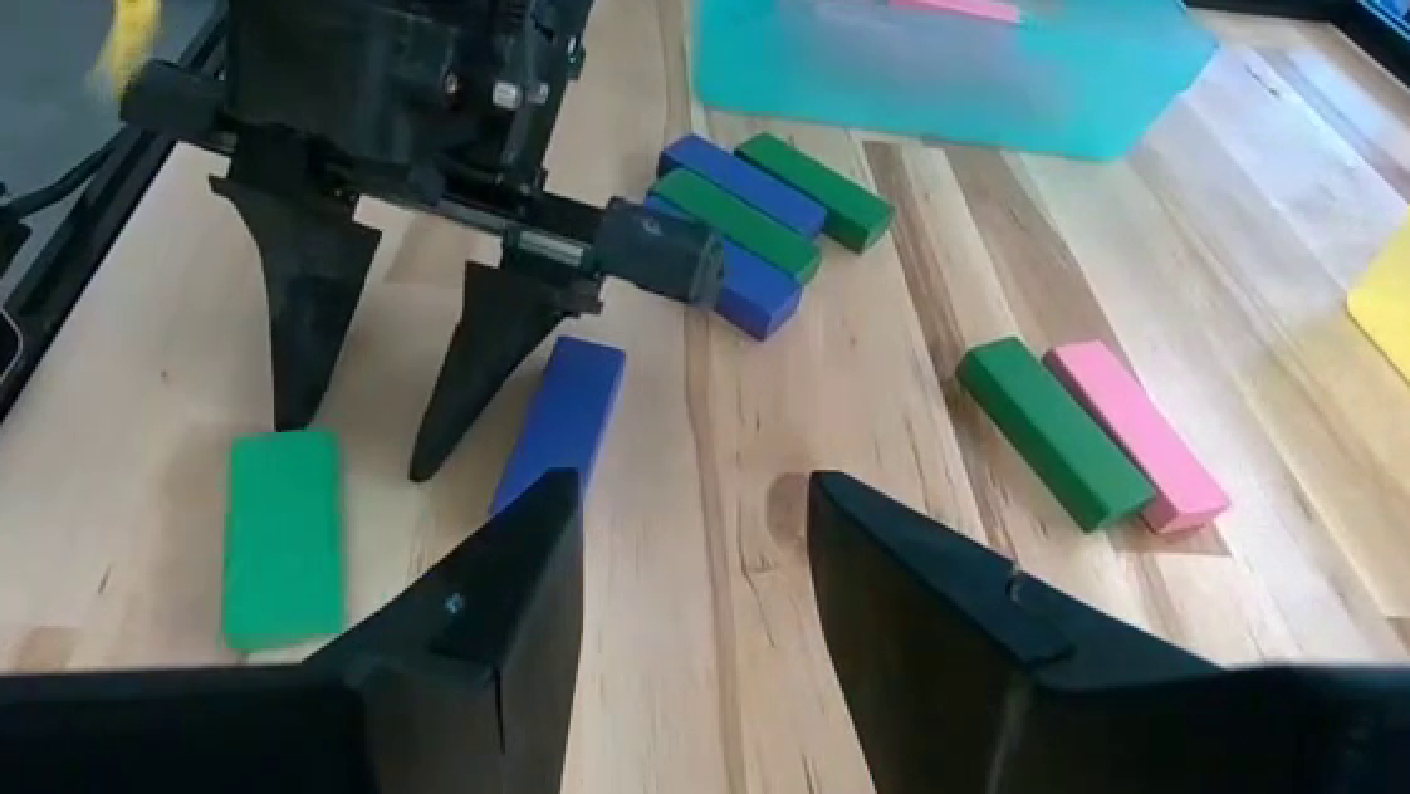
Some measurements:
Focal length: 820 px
**Question:** If the image were displayed upside down on a monitor, which of the green block at pixel (1051, 428) or the blue-purple block at pixel (760, 295) would a viewer see further up the screen?
**Answer:** the green block

**Question:** A cursor meant for the blue-purple block at pixel (760, 295) was placed on the green block at pixel (1051, 428) by mistake. Which direction, as seen in this photo, corrects it: right or left?
**Answer:** left

**Question:** To set a block down between the blue block at pixel (569, 410) and the green block at pixel (1051, 428) in the image, which side of the green block at pixel (1051, 428) should it go on, left or right?
**Answer:** left

